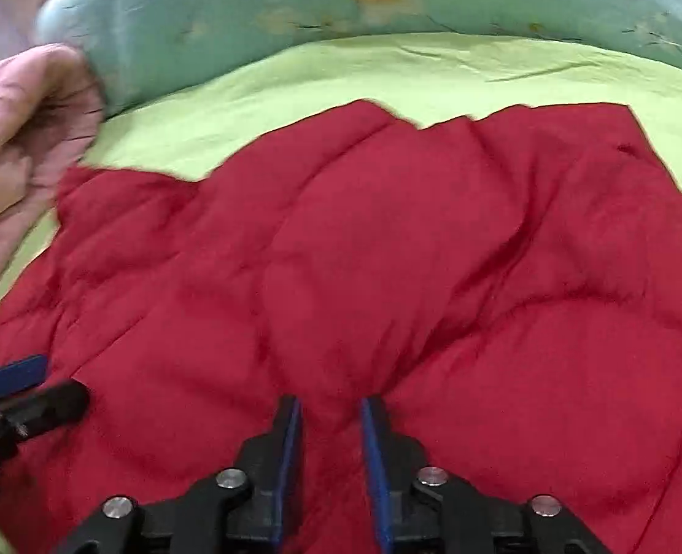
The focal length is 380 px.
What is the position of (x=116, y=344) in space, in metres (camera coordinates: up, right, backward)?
(-0.028, -0.097, -0.142)

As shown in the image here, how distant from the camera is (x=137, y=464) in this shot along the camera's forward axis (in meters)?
0.114

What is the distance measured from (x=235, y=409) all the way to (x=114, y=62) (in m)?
0.652

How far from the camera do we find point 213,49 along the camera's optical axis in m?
0.476

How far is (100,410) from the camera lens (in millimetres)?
127

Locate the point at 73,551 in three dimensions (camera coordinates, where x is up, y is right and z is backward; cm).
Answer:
(-4.9, -4.8, -4.2)

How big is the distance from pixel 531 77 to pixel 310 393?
0.445 m

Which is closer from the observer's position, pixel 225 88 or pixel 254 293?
pixel 254 293

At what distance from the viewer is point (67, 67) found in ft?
1.496

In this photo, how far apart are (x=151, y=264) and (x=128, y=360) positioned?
5.2cm

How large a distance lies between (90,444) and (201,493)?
0.097m

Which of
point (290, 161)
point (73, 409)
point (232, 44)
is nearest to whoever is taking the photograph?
point (73, 409)

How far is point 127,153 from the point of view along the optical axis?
0.516 meters

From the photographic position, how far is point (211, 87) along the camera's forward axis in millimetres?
524

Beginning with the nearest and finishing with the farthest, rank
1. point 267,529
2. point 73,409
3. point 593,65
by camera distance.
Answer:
point 267,529, point 73,409, point 593,65

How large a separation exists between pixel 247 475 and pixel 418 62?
48.3 centimetres

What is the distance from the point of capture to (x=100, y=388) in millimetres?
131

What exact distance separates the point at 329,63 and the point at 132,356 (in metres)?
0.450

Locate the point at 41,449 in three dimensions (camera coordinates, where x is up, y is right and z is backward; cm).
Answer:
(-7.8, -14.0, -12.2)

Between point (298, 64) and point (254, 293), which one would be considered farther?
point (298, 64)

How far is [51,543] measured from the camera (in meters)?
0.096

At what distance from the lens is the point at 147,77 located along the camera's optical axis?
0.517m

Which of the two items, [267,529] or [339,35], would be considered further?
[339,35]
